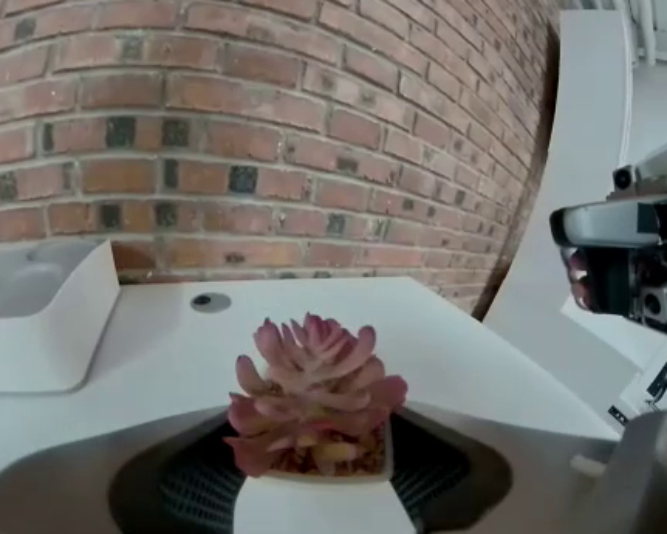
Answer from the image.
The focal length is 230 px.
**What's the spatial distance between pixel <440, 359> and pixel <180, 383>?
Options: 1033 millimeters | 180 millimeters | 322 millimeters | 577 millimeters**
322 millimeters

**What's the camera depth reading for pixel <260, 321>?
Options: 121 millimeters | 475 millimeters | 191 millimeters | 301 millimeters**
301 millimeters

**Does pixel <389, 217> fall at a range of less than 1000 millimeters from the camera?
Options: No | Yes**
Yes

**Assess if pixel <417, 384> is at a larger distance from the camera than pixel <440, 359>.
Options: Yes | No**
No

